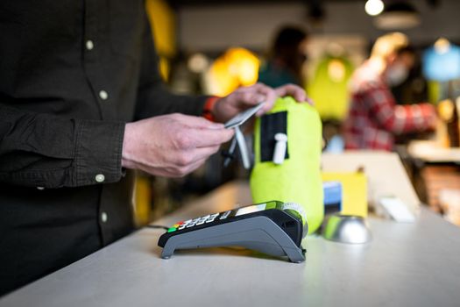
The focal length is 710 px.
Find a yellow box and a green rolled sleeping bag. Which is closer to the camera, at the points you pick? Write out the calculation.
Yellow box: pixel (351, 191), depth ~ 140.8 cm
Green rolled sleeping bag: pixel (294, 161), depth ~ 121.2 cm
Comparison: 121.2 < 140.8
Answer: green rolled sleeping bag
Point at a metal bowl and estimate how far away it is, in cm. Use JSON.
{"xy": [346, 229], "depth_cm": 119.5}
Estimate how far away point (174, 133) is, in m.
1.103
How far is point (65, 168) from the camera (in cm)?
111.4
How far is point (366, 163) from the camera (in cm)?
165.5
